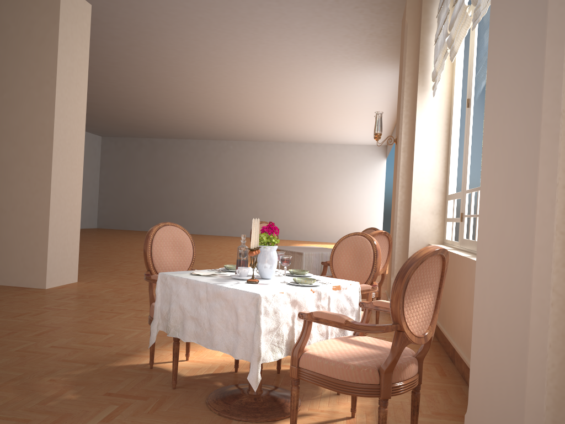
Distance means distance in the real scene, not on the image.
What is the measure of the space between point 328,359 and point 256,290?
1.42 ft

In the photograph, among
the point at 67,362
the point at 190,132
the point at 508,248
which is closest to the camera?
the point at 508,248

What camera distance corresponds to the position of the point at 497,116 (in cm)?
147

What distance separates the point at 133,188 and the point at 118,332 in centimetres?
1805

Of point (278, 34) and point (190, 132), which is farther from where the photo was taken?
point (190, 132)

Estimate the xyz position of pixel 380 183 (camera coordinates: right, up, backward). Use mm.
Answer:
(3934, 1395, -19543)

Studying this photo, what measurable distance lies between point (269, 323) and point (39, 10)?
214 inches

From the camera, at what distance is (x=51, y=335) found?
3.76 meters

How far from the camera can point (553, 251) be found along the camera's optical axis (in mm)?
1074

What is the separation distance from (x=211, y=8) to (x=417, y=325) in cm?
648

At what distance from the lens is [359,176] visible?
1967 centimetres

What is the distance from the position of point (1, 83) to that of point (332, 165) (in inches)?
591

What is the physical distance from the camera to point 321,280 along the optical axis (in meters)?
2.66

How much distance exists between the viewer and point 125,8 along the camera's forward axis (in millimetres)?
7362

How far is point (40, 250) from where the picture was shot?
5768 millimetres

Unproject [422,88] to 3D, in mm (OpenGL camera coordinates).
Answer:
(1473, 1362, -5154)

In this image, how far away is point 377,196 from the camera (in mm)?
19557

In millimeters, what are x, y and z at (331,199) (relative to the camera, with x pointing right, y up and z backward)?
(2002, 745, -19838)

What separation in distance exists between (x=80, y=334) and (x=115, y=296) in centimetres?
171

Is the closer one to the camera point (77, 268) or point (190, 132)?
point (77, 268)

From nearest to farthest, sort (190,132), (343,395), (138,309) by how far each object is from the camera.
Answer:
(343,395)
(138,309)
(190,132)

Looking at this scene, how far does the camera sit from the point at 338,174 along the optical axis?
19.8 metres

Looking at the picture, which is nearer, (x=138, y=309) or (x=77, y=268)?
(x=138, y=309)
